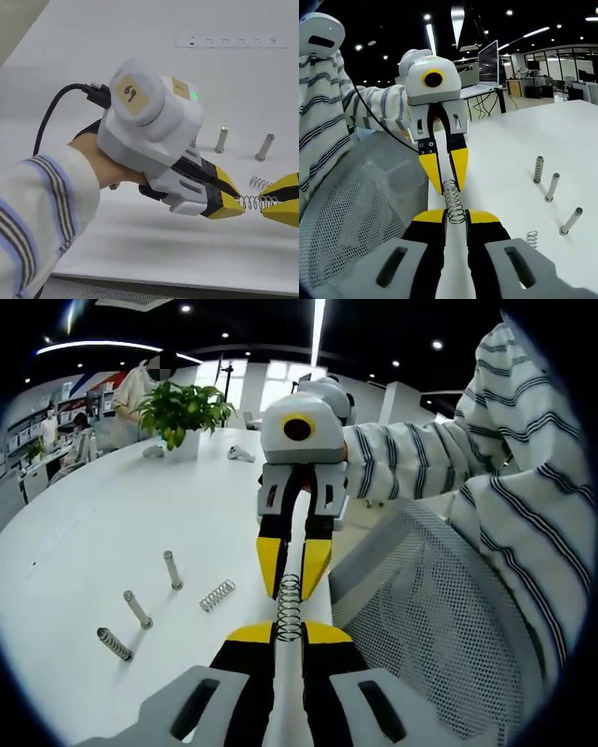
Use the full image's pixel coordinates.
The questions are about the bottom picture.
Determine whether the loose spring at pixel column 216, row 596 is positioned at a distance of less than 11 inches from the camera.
yes

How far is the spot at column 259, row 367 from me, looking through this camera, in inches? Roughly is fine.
157 inches

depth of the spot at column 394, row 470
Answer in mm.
243 millimetres

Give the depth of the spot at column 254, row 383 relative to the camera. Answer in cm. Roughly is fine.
423 centimetres

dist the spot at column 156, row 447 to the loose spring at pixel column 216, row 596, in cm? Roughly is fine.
82 centimetres

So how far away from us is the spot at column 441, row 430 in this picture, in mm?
216 millimetres

